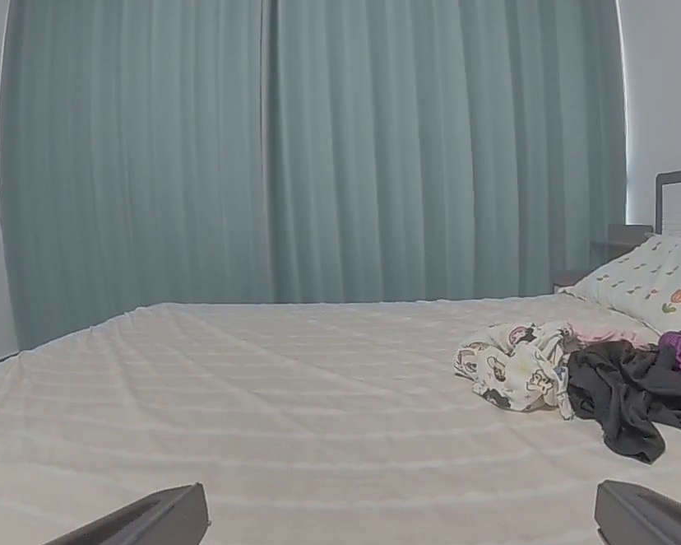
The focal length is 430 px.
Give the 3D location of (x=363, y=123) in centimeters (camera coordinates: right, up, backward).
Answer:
(9.0, 65.3, -182.7)

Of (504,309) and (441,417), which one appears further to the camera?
(504,309)

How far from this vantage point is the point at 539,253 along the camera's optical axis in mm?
1801

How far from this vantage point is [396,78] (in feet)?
5.838

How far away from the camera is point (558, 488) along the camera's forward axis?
1.304 ft

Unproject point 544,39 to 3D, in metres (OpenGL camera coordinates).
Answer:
(0.891, 1.068, -1.648)

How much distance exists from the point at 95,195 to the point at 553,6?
241.2 centimetres

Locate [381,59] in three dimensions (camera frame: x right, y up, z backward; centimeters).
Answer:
(16.3, 94.5, -177.9)

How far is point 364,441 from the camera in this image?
55.5cm

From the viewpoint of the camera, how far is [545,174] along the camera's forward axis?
173.9 centimetres

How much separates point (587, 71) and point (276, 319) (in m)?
1.714

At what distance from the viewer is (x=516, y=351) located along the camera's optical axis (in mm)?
632

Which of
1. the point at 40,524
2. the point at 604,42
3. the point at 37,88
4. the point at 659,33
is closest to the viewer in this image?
the point at 40,524

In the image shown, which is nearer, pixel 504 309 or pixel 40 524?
pixel 40 524

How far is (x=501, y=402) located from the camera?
617mm

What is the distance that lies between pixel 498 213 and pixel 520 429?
1.412 metres

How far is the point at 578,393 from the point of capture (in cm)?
54.7

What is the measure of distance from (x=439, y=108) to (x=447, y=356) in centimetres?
127.6

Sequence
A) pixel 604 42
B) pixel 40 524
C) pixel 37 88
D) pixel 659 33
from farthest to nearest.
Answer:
pixel 37 88 → pixel 604 42 → pixel 659 33 → pixel 40 524

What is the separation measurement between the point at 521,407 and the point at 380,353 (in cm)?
40.1

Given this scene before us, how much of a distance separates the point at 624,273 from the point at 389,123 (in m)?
1.145

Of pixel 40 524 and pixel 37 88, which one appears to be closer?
pixel 40 524

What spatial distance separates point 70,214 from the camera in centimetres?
212.2
